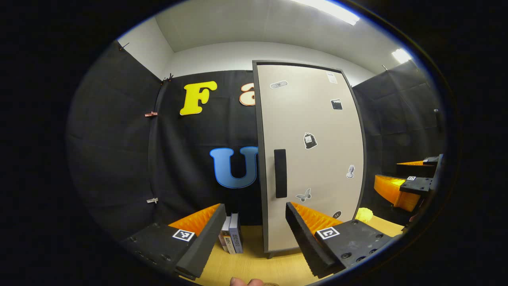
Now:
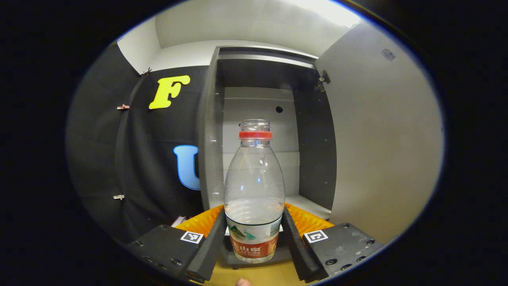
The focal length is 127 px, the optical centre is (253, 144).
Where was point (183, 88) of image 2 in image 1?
[211, 94]
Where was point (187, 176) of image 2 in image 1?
[224, 177]
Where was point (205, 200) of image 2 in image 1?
[265, 196]
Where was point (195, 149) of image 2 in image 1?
[231, 151]
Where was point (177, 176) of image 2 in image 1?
[215, 178]
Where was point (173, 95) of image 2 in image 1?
[203, 101]
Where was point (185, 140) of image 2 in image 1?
[221, 144]
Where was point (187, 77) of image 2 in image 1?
[214, 82]
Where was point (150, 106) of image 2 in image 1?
[181, 113]
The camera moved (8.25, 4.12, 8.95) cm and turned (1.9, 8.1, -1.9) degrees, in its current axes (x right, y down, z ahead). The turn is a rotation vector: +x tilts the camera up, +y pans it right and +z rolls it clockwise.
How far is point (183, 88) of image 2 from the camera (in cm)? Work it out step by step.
In image 1: (211, 94)
Lens distortion: too large to triangulate
Depth ≈ 70.2 cm
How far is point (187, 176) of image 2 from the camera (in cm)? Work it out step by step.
In image 1: (224, 177)
Lens distortion: too large to triangulate
Depth ≈ 63.6 cm
